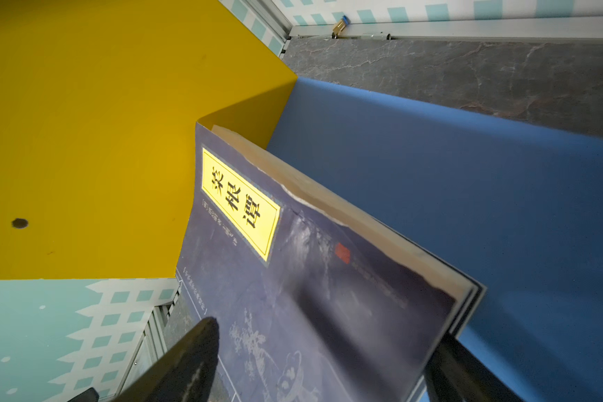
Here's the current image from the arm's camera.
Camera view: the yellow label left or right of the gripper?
left
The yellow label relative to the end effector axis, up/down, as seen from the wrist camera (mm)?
up 22
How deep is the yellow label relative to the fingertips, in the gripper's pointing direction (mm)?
56
